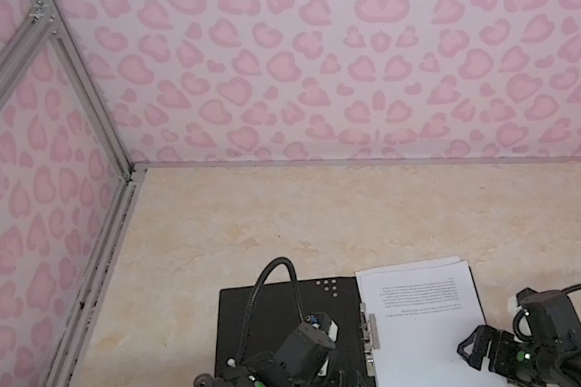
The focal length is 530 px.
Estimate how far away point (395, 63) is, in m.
1.07
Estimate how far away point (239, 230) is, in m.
1.12
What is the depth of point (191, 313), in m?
1.00
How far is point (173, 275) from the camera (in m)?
1.05
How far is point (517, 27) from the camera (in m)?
1.01
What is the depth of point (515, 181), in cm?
120.5
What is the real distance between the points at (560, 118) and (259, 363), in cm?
86.1
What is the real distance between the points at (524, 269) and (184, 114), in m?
0.79
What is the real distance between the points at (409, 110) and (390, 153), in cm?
13.4
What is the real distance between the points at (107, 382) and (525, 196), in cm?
91.4
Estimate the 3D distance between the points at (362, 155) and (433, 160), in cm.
16.8
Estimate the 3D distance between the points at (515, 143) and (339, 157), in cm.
41.1
